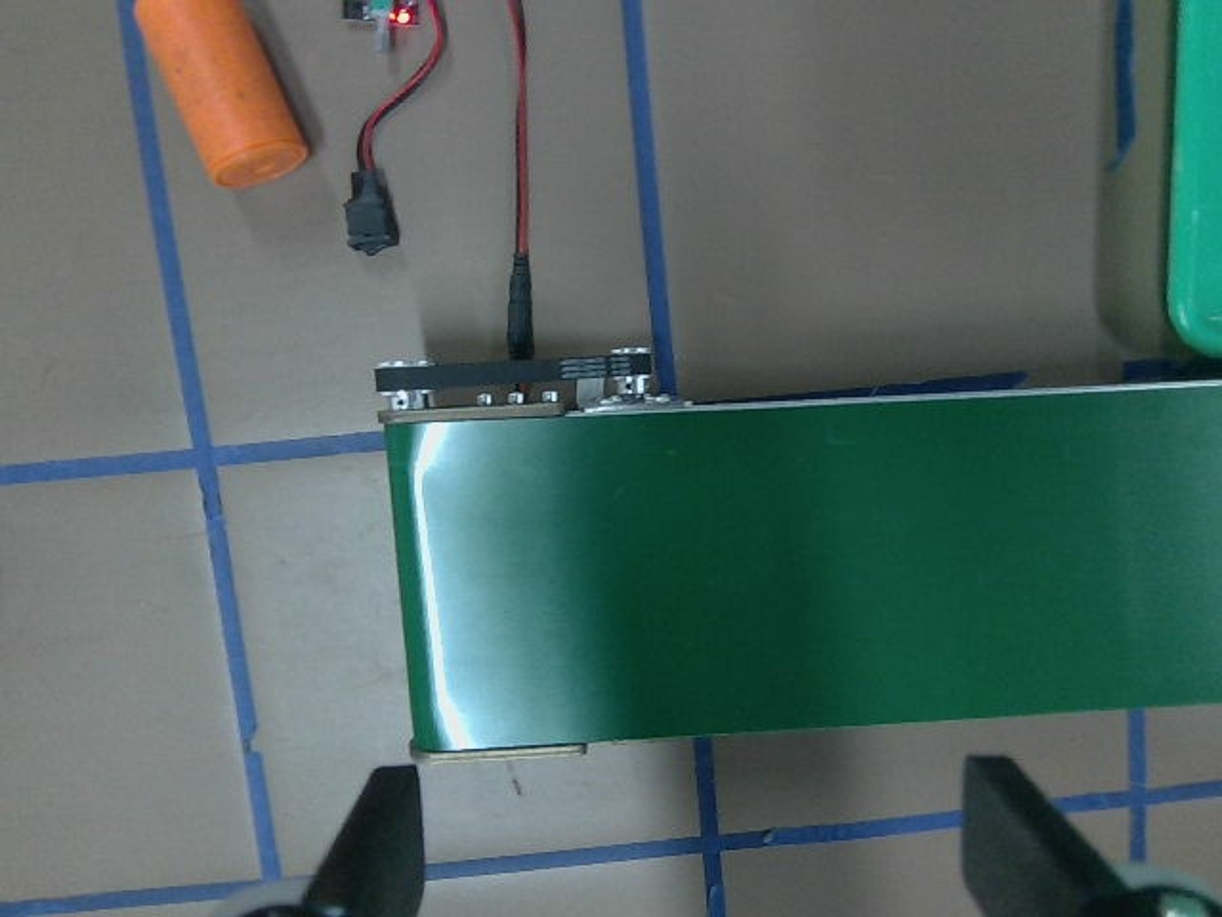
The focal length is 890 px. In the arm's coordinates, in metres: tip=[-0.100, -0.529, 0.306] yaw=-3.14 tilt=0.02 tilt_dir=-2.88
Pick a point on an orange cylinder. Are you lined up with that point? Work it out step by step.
Orange cylinder: pixel (205, 48)
Where the gripper would land: (638, 534)
Gap right in the picture ≈ -0.186 m
Gap up in the picture ≈ 0.215 m
Picture right, in the arm's axes = (cos(yaw), sin(yaw)) = (cos(-3.14), sin(-3.14)) = (-1.000, -0.002)
Picture up, in the arm's axes = (-sin(yaw), cos(yaw)) = (0.002, -1.000)
Move = gap right × picture right + gap up × picture up = -0.186 × (-1.000, -0.002) + 0.215 × (0.002, -1.000) = (0.186, -0.215) m
Target = tip + move = (-0.100, -0.529) + (0.186, -0.215) = (0.086, -0.744) m
Distance to move = √(0.186² + (-0.215)²) = 0.284 m
Lined up (within 0.02 m)? 0.284 ≥ 0.02, so no
